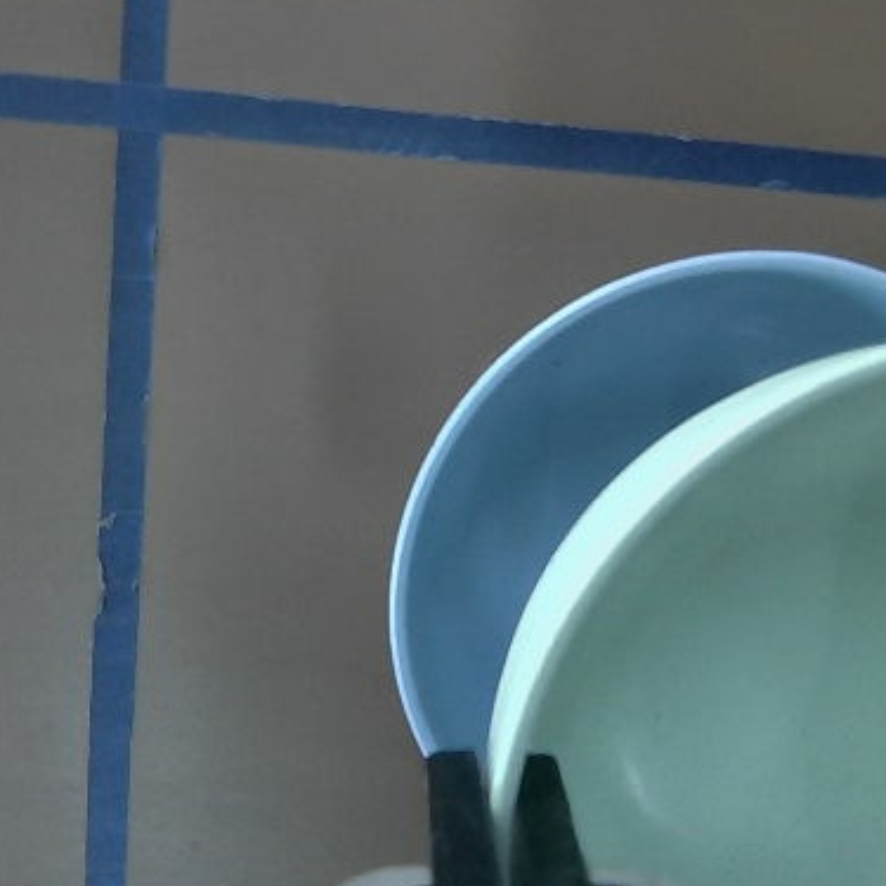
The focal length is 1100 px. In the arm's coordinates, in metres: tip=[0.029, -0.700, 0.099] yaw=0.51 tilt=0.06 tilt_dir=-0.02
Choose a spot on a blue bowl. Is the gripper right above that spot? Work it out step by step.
Blue bowl: at (589, 461)
Spot straight below the gripper: (446, 646)
Gap right in the image ≈ 0.034 m
Gap up in the image ≈ 0.037 m
Image right, in the arm's axes = (cos(yaw), sin(yaw)) = (cos(0.51), sin(0.51)) = (0.873, 0.488)
Image up, in the arm's axes = (-sin(yaw), cos(yaw)) = (-0.488, 0.873)
Move = gap right × image right + gap up × image up = 0.034 × (0.873, 0.488) + 0.037 × (-0.488, 0.873) = (0.012, 0.049) m
Goal = tip + move = (0.029, -0.700) + (0.012, 0.049) = (0.041, -0.651) m
Distance to move = √(0.012² + 0.049²) = 0.050 m
Lined up (within 0.02 m)? 0.050 ≥ 0.02, so no
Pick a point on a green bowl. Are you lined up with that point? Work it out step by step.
Green bowl: at (849, 665)
Spot straight below the gripper: (446, 646)
Gap right in the image ≈ 0.065 m
Gap up in the image ≈ 0.012 m
Image right, in the arm's axes = (cos(yaw), sin(yaw)) = (cos(0.51), sin(0.51)) = (0.873, 0.488)
Image up, in the arm's axes = (-sin(yaw), cos(yaw)) = (-0.488, 0.873)
Move = gap right × image right + gap up × image up = 0.065 × (0.873, 0.488) + 0.012 × (-0.488, 0.873) = (0.051, 0.042) m
Goal = tip + move = (0.029, -0.700) + (0.051, 0.042) = (0.080, -0.658) m
Distance to move = √(0.051² + 0.042²) = 0.066 m
Lined up (within 0.02 m)? 0.066 ≥ 0.02, so no
